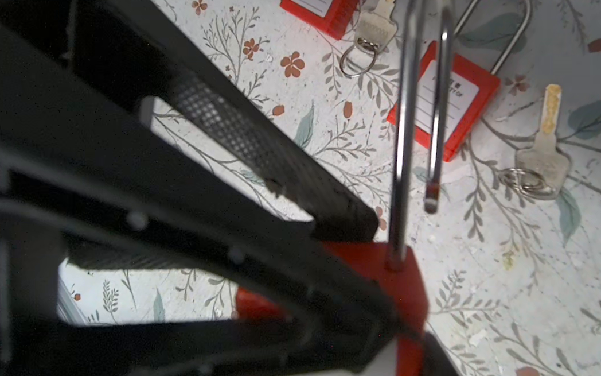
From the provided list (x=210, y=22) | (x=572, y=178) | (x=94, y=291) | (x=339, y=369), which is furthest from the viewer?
(x=94, y=291)

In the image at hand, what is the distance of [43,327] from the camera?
0.08 m

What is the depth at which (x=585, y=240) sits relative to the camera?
6.89 inches

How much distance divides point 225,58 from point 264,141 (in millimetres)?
204

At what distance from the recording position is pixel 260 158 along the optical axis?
89mm

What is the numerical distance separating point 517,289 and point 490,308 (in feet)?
0.06

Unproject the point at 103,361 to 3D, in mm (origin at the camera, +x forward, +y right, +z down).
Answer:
(75, -34, 28)

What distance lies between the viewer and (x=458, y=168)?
0.657ft

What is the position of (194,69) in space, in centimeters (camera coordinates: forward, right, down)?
(8.4, -2.3, -2.5)

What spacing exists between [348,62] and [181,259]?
19.0 centimetres

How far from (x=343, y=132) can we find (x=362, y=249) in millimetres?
153

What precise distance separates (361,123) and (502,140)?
0.08m

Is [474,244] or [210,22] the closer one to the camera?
[474,244]

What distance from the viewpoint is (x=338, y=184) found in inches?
3.61

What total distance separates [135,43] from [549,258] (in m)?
0.20

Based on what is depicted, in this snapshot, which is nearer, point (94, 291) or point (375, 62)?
point (375, 62)

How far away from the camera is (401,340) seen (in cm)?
7.6

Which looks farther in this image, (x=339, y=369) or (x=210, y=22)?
(x=210, y=22)

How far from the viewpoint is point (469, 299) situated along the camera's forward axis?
0.20 metres

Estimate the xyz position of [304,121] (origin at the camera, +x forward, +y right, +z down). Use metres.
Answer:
(0.244, 0.003, -0.041)

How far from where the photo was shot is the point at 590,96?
0.17 metres

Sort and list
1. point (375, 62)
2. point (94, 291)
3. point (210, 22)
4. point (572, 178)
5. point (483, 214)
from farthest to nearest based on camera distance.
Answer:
1. point (94, 291)
2. point (210, 22)
3. point (375, 62)
4. point (483, 214)
5. point (572, 178)

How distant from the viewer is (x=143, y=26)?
83 millimetres
